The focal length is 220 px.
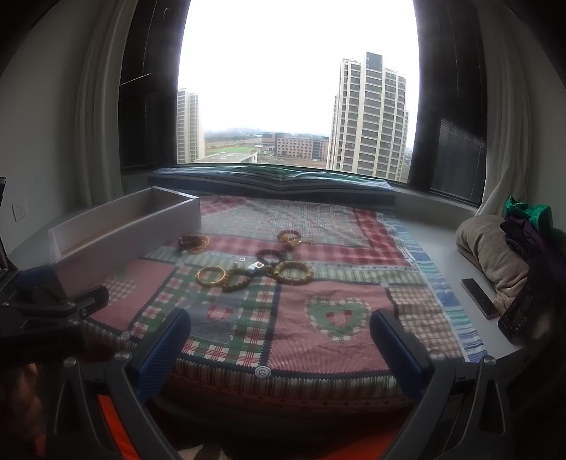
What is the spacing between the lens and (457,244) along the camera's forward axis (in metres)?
0.64

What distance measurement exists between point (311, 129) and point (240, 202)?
1.631ft

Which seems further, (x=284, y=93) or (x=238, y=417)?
(x=284, y=93)

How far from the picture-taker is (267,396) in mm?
258

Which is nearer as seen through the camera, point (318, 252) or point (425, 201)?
point (318, 252)

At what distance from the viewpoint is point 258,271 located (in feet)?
1.59

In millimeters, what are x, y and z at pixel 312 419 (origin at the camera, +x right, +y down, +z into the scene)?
(53, 280, 261)

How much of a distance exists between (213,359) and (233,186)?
764mm

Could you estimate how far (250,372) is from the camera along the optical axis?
0.27 meters

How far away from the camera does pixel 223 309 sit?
380 millimetres

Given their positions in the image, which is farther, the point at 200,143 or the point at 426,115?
the point at 200,143

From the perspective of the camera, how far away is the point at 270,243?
0.60 m

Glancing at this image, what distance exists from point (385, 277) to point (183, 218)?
576 millimetres

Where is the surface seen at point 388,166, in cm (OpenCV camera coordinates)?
(55.6, -39.5, 95.8)

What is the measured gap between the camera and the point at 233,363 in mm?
277

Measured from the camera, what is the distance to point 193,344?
301mm

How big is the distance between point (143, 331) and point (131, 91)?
1.35m

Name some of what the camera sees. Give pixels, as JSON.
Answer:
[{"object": "folded beige blanket", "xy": [492, 251]}, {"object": "dark phone", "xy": [479, 297]}]
